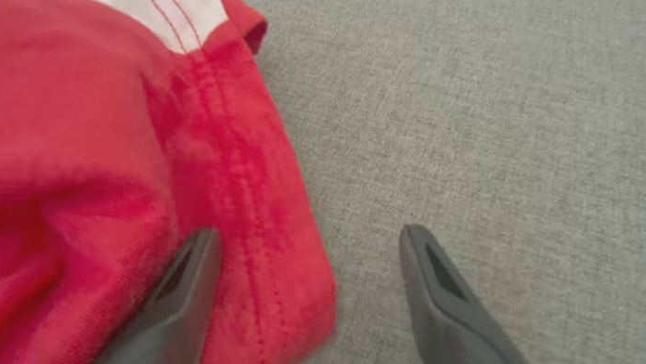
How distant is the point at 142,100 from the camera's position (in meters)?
0.101

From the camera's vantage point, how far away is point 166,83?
0.388 feet

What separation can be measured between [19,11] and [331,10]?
0.125 meters

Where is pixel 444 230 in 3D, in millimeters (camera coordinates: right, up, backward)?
(32, -13, -117)

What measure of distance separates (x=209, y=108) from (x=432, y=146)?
6.6cm

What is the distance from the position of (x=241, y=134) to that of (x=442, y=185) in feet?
0.188

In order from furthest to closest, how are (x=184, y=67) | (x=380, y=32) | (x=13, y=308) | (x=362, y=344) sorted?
(x=380, y=32)
(x=184, y=67)
(x=362, y=344)
(x=13, y=308)

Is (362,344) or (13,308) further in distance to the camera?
(362,344)

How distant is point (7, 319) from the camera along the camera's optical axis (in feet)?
0.238

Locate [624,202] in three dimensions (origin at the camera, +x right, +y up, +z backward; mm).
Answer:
(78, -5, -116)

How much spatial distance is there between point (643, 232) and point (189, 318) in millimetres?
109

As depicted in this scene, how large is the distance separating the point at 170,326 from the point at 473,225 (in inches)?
3.09

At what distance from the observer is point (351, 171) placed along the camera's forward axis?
0.135 m

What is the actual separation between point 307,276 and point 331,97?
0.071 meters

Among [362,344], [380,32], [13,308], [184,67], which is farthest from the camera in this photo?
[380,32]

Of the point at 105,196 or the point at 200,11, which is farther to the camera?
the point at 200,11

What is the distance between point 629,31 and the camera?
0.540ft

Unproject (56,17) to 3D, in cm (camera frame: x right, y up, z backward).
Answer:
(-5.7, 3.5, -10.0)

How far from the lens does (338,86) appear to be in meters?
0.160

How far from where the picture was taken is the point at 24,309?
0.244 feet

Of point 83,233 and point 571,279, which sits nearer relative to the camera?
point 83,233

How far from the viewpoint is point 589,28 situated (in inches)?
6.62

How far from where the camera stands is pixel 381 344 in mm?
101
